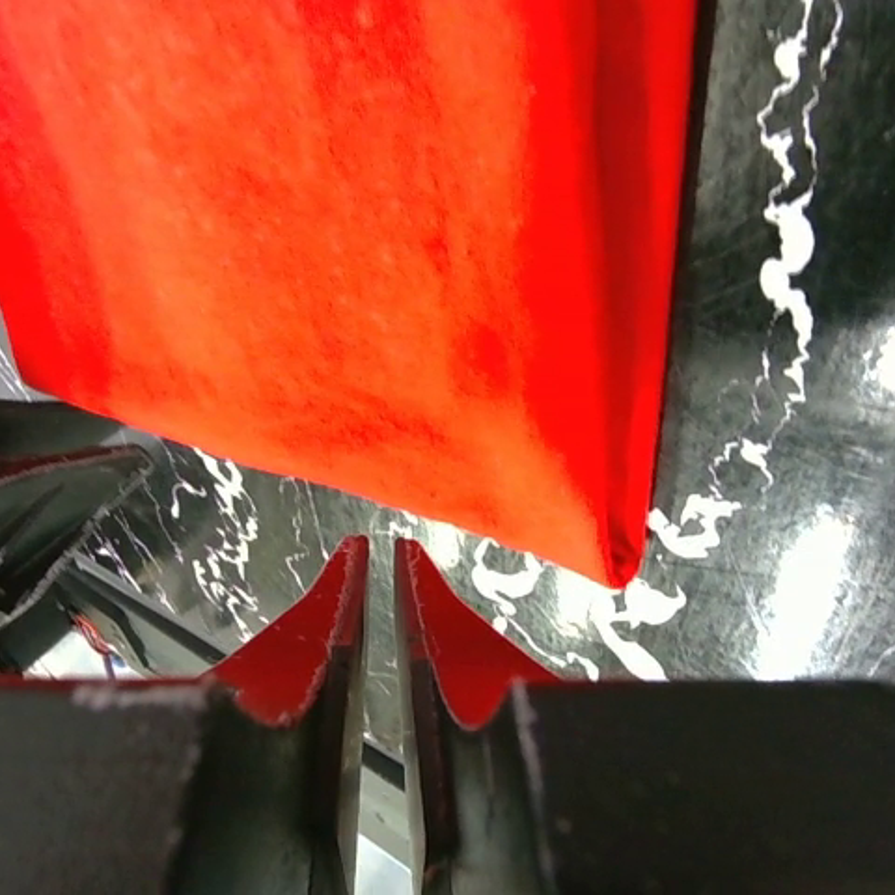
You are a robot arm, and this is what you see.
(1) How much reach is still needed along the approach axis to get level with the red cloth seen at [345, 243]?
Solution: Roughly 6 centimeters.
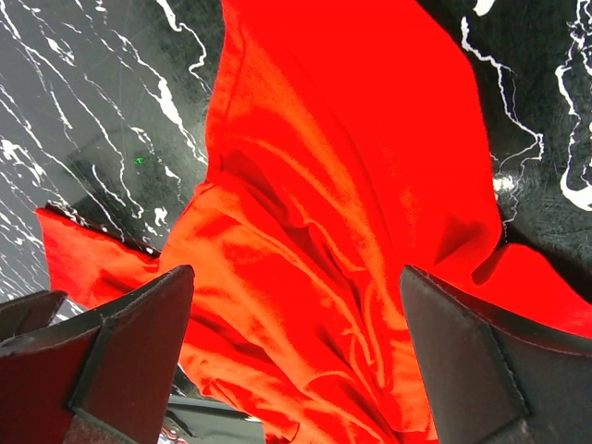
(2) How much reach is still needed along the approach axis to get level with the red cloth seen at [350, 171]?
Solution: Roughly 7 centimeters.
